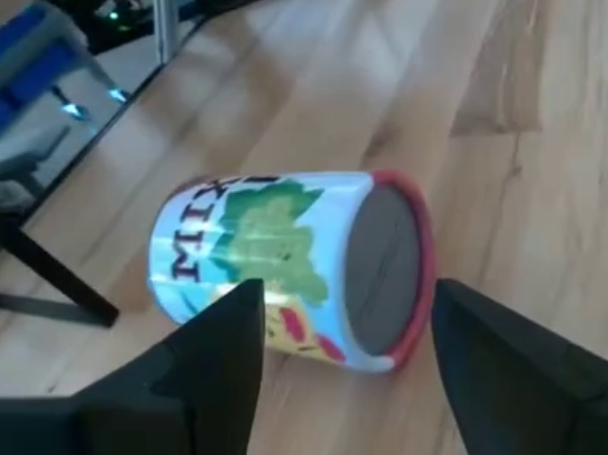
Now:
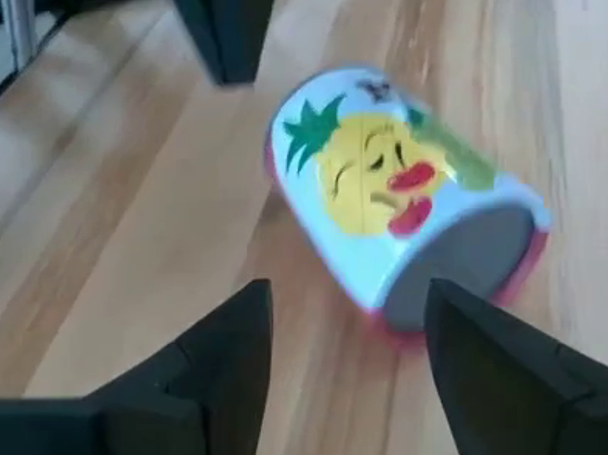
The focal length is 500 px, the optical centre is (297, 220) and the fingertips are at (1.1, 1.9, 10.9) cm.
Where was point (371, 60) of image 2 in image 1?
[476, 23]
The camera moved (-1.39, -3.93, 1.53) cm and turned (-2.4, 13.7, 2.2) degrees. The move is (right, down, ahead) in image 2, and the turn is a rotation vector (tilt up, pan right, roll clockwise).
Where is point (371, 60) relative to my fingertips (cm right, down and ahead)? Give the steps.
Match in image 1: (476, 23)
Lens distortion: small
With the camera's turn undone = (476, 23) rotated by (2.4, -13.7, -2.2) degrees = (344, 5)
Parallax in y = 5 - 60 = -55 px
Pixels from centre = 5 - 220 = -215 px
Depth = (focal length * move down - pixels from centre * move ahead) / parallax = (500 * (-3.93) - (-215) * 1.53) / (-55) = (-1965 - (-328.95)) / (-55) = -1636.05 / (-55) = 29.7 cm
Right of the camera = (x - centre x) * depth / focal length = (371 - 297) * 29.7 / 500 = 4.4 cm
Down from the camera = (y - centre y) * depth / focal length = (60 - 220) * 29.7 / 500 = -9.5 cm
From the fingertips = (right, down, depth) - fingertips = (4.4, -9.5, 29.7) - (1.1, 1.9, 10.9) = (3.3, -11.4, 18.8) cm
Would the fingertips close on that exact spot? no
